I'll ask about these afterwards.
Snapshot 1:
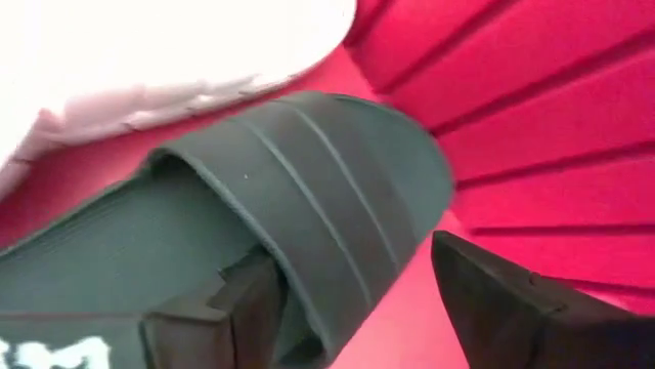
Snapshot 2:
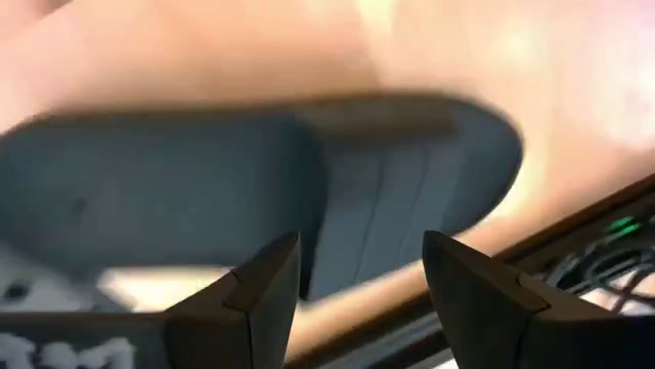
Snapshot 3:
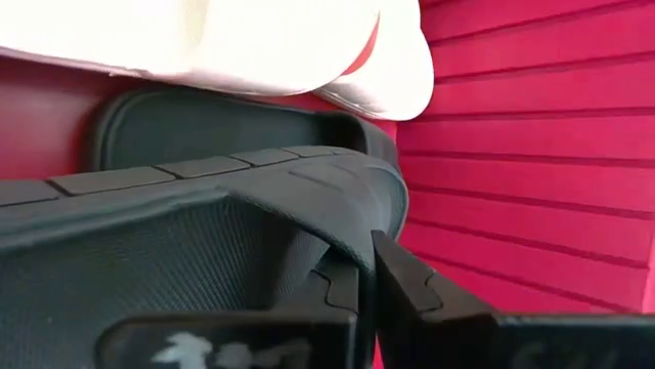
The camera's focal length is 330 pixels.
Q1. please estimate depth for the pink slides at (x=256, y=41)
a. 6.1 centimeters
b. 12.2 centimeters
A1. b

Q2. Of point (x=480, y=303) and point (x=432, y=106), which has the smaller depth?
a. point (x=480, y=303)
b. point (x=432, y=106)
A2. a

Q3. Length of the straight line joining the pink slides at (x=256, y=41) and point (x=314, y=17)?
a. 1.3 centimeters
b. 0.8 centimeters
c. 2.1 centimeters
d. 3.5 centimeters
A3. d

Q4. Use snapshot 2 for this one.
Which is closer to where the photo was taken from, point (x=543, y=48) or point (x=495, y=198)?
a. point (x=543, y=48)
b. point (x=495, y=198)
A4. a

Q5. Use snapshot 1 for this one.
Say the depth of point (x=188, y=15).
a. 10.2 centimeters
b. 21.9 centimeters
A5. a

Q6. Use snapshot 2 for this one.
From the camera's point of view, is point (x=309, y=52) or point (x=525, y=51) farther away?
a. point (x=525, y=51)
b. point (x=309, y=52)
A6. a

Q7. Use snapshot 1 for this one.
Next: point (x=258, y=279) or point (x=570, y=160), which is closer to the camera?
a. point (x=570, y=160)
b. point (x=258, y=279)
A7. b

